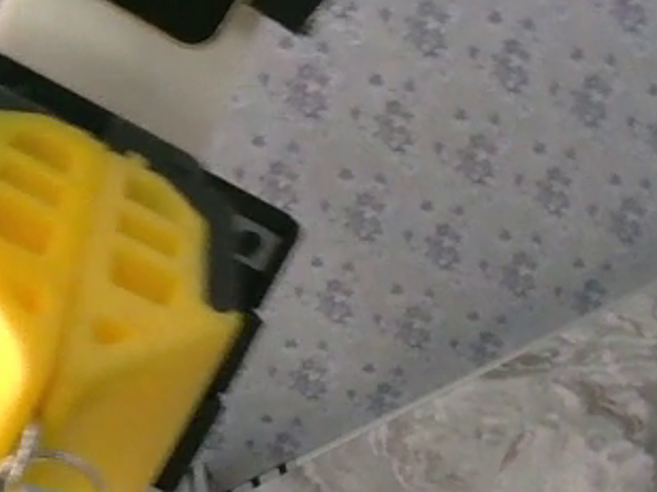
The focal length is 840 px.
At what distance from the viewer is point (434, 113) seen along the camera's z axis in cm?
75.9

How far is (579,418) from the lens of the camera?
2.211ft

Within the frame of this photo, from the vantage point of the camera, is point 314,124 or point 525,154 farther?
point 525,154

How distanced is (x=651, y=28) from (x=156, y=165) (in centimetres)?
73.3

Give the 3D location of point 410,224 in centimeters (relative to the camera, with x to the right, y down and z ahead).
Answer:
(7.4, -1.8, 78.6)

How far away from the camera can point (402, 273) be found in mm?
799

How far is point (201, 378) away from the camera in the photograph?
0.111 metres

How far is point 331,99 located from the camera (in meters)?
0.733

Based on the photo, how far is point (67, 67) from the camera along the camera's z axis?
13.5cm

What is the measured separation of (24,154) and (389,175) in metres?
0.664

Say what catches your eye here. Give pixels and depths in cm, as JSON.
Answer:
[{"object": "desk", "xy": [653, 441], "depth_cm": 62.3}]

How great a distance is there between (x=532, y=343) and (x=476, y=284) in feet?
0.249

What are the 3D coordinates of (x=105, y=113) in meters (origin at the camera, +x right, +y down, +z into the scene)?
(-0.037, -0.022, 0.138)

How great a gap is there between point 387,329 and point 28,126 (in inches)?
27.90

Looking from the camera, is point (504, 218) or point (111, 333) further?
point (504, 218)

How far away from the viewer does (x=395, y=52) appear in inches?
28.90

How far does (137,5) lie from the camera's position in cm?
13.4

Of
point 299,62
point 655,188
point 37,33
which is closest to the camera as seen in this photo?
point 37,33
